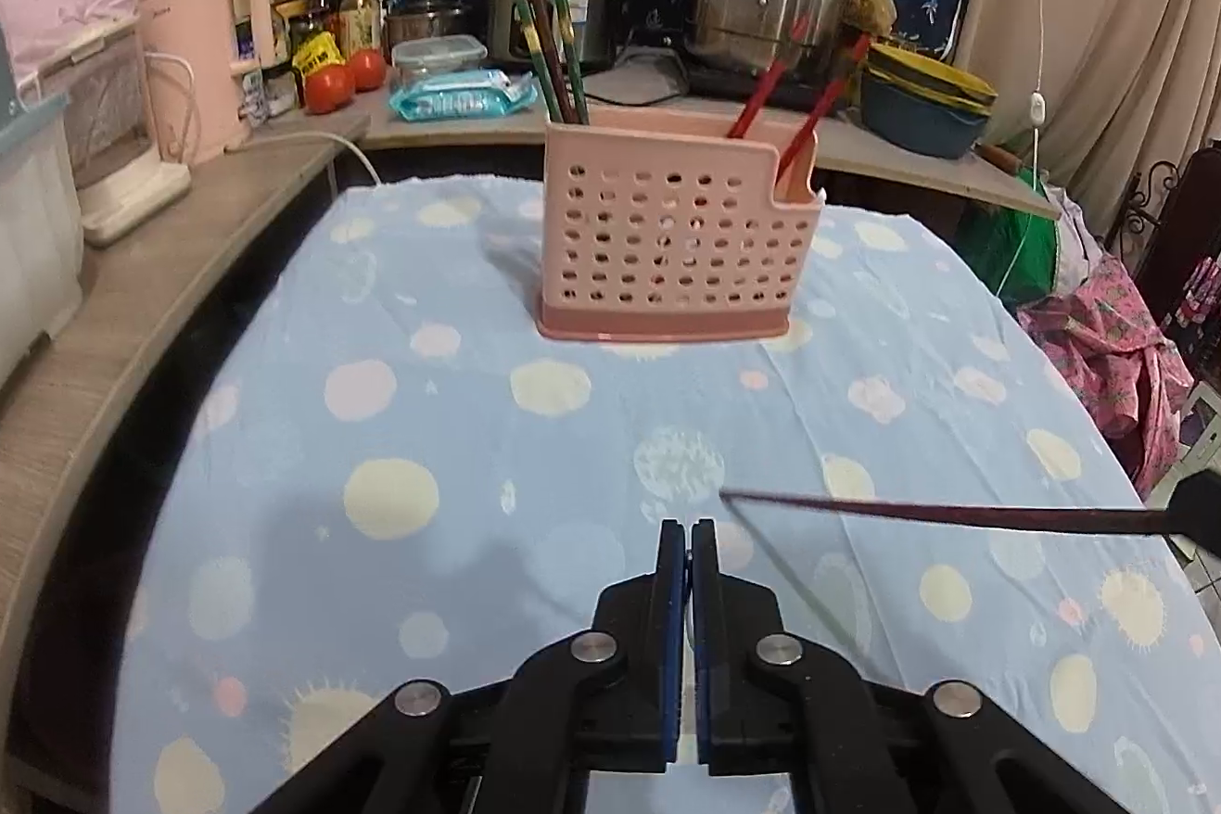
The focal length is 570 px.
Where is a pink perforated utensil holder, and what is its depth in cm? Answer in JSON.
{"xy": [668, 238], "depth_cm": 34.6}
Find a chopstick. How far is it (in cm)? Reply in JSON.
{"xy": [838, 88], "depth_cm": 35.6}
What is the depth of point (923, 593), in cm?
27.5
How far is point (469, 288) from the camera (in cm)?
40.1
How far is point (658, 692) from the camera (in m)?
0.072
